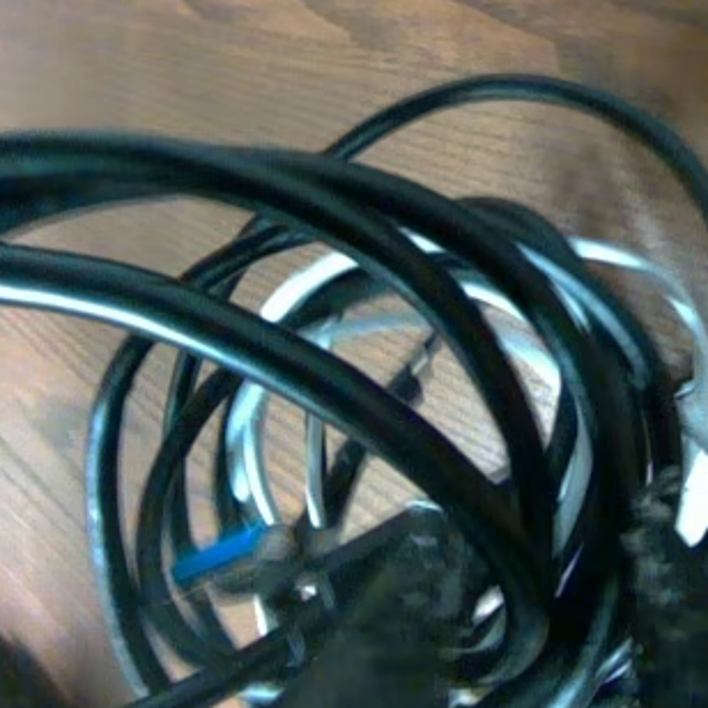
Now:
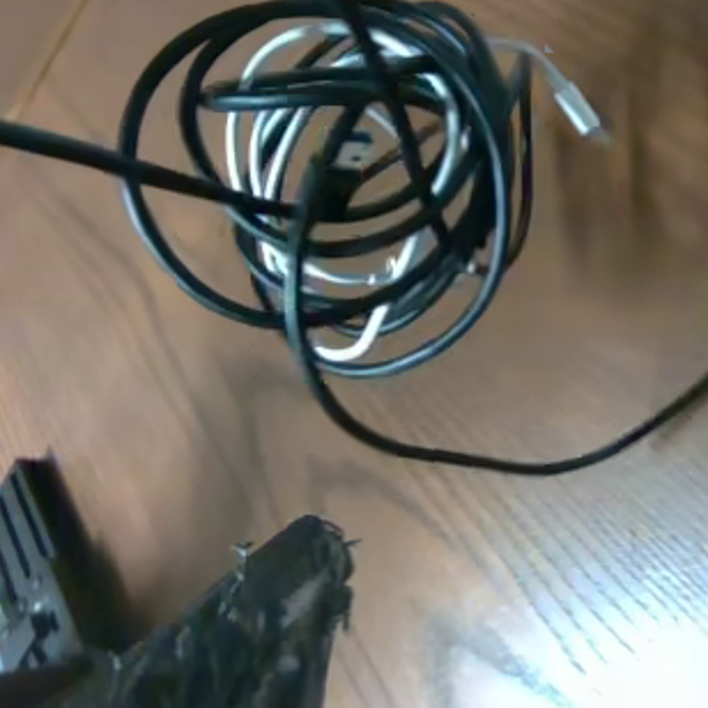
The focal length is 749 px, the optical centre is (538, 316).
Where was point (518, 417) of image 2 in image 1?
hidden
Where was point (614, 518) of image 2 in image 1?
hidden
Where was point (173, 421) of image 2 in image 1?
[19, 495]
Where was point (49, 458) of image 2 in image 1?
out of view
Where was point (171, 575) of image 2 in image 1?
[82, 651]
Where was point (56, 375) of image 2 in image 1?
out of view
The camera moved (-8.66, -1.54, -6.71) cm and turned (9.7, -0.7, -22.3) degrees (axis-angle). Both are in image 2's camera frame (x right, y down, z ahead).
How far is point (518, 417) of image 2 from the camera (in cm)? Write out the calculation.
Match in image 1: hidden, so can't triangulate
Depth ≈ 34.2 cm
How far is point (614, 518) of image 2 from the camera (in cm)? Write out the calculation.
Match in image 1: hidden, so can't triangulate
Depth ≈ 30.5 cm
